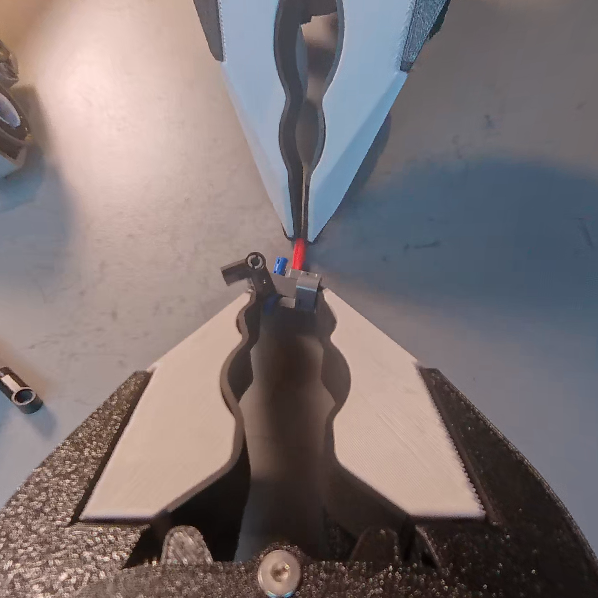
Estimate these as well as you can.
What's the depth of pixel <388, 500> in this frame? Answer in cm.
6.3

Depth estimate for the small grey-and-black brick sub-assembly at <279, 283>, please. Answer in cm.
14.9

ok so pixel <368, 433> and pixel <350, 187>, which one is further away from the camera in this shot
pixel <350, 187>

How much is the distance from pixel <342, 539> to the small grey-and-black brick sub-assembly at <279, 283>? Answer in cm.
9.6

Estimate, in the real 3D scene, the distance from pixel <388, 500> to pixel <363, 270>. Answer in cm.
10.9

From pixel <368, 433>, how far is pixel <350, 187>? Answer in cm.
12.4

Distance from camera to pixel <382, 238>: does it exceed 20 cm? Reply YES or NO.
NO.

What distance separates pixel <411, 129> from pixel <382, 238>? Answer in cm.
5.8

